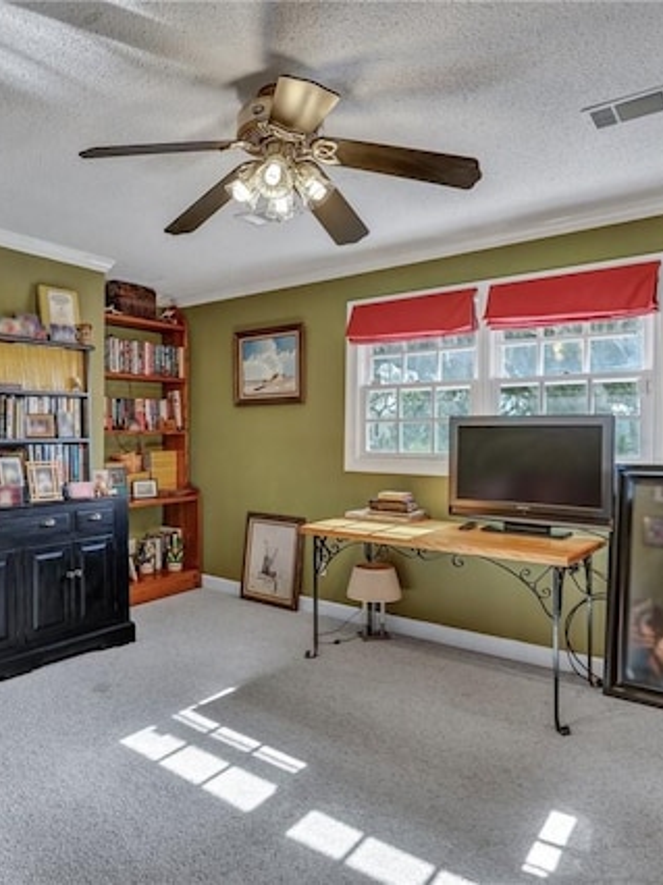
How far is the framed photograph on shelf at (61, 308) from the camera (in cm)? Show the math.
Opposite edges: (37, 306), (79, 306)
Actual size ~ 26.2 cm
Size in pixels = 79 - 37 = 42 px
Focal length ~ 630 px
Distance from the camera = focal length * actual size / size in pixels = 630 * 26.2 / 42 = 393.0 cm
